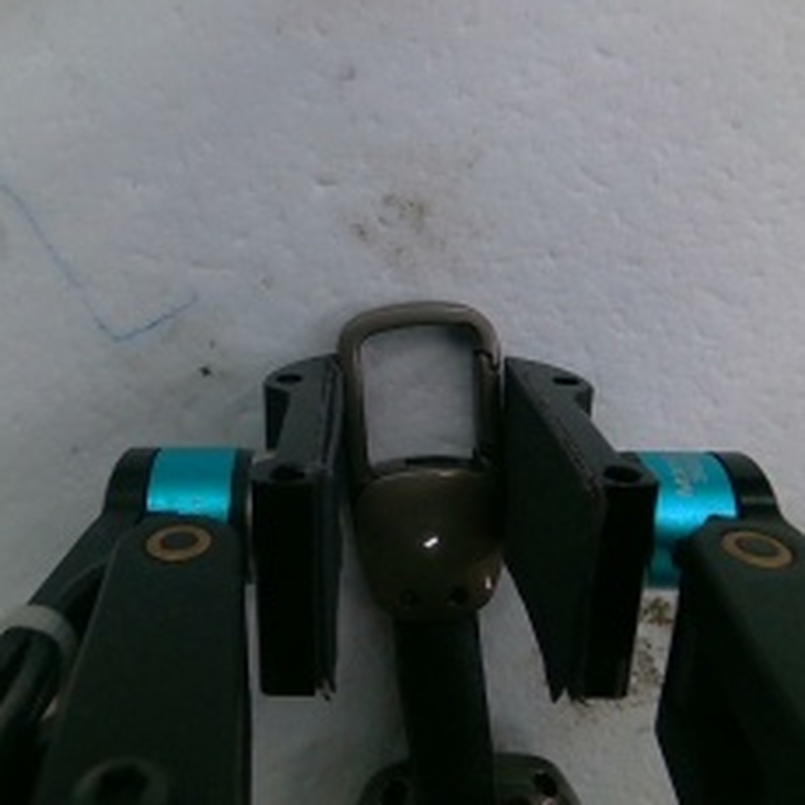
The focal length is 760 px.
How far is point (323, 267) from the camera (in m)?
0.103
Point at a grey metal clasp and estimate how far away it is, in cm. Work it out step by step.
Pixel: (425, 498)
Endpoints: (420, 302), (420, 617)
Size in the image = 617 - 302 = 315 px
True size ≈ 4.0 cm
Depth = focal length * true size / size in the image = 760 * 4.0 / 315 = 9.7 cm
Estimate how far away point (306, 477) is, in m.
0.069
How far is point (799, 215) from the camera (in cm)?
10.2
